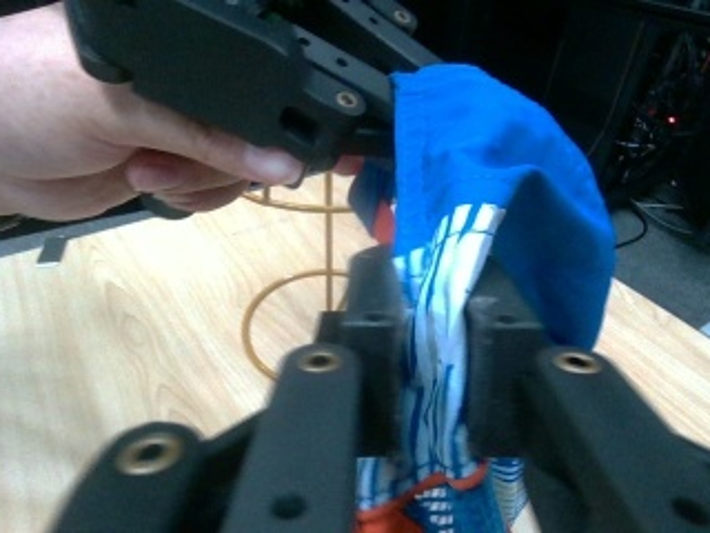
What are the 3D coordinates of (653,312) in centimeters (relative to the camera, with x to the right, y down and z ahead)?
(31.8, 4.9, 50.0)

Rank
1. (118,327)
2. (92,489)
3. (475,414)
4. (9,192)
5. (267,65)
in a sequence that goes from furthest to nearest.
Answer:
(118,327), (9,192), (267,65), (475,414), (92,489)

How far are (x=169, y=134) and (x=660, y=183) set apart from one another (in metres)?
2.188

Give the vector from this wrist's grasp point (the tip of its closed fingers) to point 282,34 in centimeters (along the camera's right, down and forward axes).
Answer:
(-3.0, -6.2, 0.3)

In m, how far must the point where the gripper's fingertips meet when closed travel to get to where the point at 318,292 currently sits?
0.391

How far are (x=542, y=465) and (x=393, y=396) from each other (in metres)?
0.024

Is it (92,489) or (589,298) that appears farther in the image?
(589,298)

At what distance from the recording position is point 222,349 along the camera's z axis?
1.420 feet

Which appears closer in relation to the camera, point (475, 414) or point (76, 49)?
point (475, 414)

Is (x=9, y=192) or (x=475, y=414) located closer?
(x=475, y=414)

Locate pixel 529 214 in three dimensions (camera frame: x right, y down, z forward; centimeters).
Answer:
(4.6, -1.4, 12.6)

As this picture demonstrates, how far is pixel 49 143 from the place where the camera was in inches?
5.30

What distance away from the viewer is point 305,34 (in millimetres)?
131

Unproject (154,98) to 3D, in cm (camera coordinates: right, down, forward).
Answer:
(-4.8, -4.0, 11.6)

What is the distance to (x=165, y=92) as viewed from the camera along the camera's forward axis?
115 mm

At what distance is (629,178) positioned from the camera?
175.4 cm

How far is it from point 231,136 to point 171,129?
0.053 ft

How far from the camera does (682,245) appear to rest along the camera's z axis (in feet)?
5.637

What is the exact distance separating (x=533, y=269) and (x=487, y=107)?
4.8cm

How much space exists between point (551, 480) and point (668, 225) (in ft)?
6.749

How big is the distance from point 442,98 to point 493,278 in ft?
0.202

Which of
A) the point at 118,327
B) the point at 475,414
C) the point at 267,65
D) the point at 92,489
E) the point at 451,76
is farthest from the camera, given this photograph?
the point at 118,327

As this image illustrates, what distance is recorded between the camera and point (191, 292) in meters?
0.490

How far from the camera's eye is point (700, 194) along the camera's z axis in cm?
158.7

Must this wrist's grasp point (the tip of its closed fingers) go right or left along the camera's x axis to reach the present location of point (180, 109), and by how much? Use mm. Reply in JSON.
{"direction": "left", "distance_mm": 55}

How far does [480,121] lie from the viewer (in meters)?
0.104

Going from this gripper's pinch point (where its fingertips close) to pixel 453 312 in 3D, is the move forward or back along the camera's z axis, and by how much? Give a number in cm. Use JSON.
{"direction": "back", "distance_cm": 2.9}
